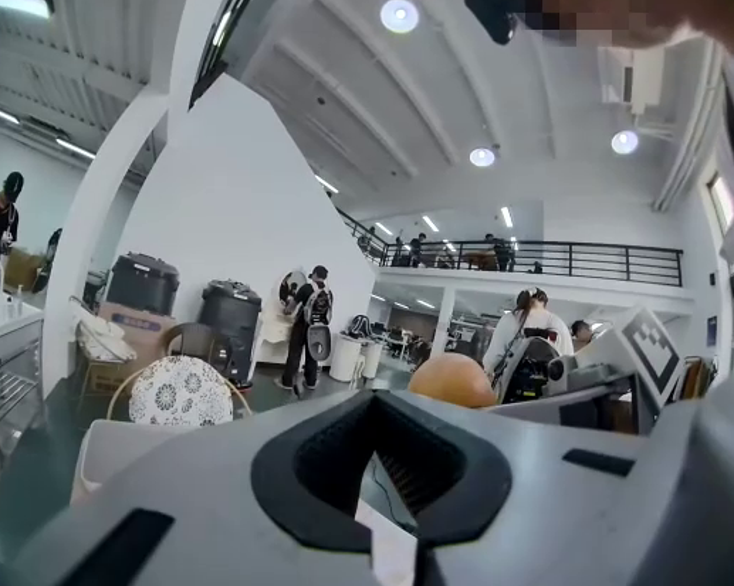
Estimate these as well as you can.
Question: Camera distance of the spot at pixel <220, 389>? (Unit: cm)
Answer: Its depth is about 74.4 cm.

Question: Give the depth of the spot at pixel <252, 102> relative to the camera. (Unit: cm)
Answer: It's about 215.3 cm away.

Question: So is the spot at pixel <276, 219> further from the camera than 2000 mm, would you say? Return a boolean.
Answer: true

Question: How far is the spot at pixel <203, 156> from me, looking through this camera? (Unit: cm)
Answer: About 188.7 cm.

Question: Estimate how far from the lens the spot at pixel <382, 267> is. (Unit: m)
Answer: I'd say 6.423 m.

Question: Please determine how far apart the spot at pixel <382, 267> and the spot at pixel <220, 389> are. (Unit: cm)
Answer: Close to 589.8 cm.

